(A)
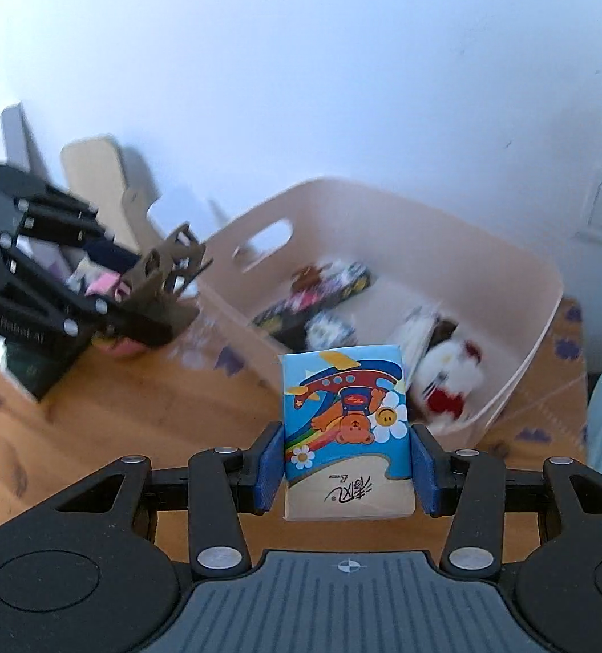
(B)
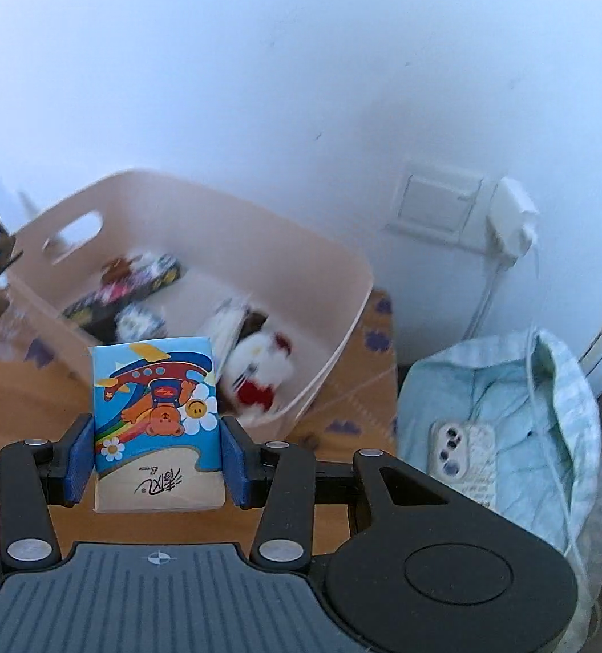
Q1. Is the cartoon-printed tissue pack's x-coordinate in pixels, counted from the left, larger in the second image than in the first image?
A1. no

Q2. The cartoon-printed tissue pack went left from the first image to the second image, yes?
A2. yes

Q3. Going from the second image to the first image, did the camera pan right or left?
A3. left

